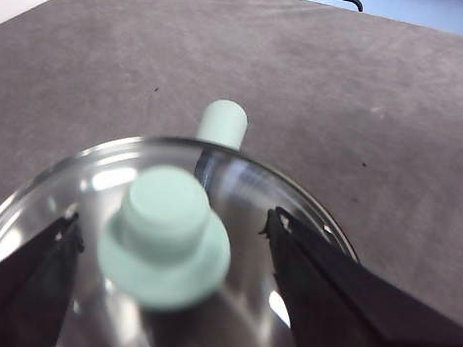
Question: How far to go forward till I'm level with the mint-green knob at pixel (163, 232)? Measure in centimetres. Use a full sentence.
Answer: Along where the gripper points, the separation between its tips and the mint-green knob at pixel (163, 232) is 2.0 centimetres.

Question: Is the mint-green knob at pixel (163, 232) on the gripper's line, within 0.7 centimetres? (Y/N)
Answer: N

